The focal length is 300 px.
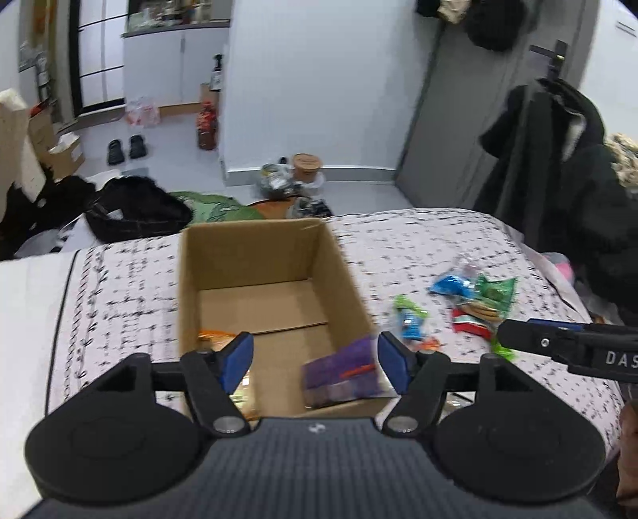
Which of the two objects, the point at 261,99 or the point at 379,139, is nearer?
the point at 261,99

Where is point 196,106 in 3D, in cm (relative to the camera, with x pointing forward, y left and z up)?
(193.5, 93.9, 124.5)

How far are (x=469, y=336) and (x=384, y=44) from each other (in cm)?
127.6

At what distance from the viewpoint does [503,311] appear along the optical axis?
0.357 m

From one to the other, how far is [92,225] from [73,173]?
944 mm

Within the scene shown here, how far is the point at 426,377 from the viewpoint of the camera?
0.080 metres

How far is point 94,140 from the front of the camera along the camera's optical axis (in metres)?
1.553

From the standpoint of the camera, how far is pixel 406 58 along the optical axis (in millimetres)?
1091

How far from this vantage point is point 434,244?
451 millimetres

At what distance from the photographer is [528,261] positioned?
1.435 ft

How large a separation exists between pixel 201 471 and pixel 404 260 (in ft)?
1.352

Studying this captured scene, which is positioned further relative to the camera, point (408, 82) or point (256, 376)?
point (408, 82)

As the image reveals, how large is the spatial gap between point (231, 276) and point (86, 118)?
2.889 meters

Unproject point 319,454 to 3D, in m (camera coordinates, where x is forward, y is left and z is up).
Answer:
(0.051, -0.001, -0.038)

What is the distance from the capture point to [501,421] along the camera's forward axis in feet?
0.170

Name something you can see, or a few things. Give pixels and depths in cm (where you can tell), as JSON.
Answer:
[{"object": "purple packet", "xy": [343, 371]}, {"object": "open cardboard box", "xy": [247, 256], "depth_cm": 32.3}, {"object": "patterned bedspread", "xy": [418, 248], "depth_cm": 45.0}, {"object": "green cloth", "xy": [215, 207], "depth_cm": 118.5}]

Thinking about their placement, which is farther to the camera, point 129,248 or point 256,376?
point 129,248

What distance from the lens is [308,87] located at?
1.114 metres
